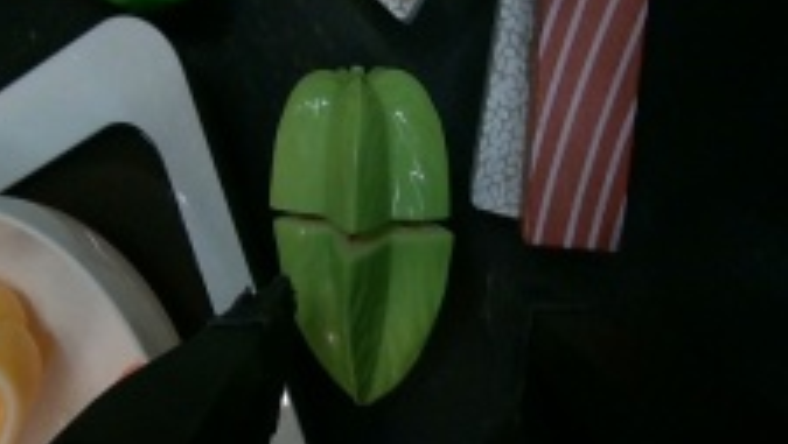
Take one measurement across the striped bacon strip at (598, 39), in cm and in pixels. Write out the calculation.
Real span ≈ 2.4 cm
Edges: (539, 34), (640, 43)
Span in the image = √((640 − 539)² + (43 − 34)²) = 101 px
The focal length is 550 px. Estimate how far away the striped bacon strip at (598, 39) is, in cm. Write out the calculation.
Distance from the camera = focal length × real span ÷ span in the image = 550 × 2.4 ÷ 101 = 13.1 cm
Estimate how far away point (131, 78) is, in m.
0.150
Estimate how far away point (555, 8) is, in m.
0.135
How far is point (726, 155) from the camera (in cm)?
15.5
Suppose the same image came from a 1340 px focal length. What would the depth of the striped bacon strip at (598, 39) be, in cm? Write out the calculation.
Distance from the camera = focal length × real span ÷ span in the image = 1340 × 2.4 ÷ 101 = 31.8 cm
